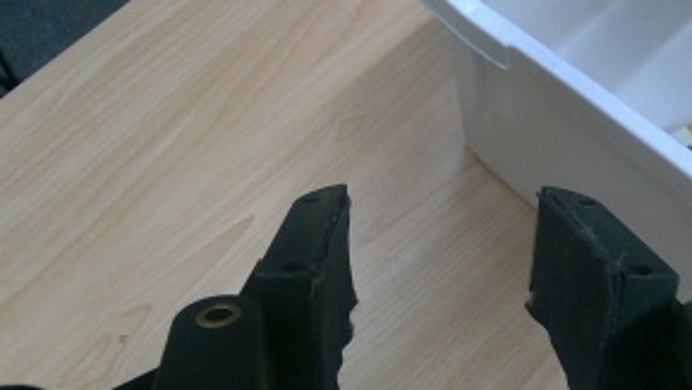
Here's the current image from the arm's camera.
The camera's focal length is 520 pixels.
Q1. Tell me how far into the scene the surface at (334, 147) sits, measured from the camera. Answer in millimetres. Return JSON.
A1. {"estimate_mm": 296}

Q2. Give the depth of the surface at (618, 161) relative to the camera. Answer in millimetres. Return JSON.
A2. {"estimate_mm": 145}

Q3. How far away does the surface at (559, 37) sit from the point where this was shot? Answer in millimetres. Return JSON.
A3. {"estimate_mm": 275}

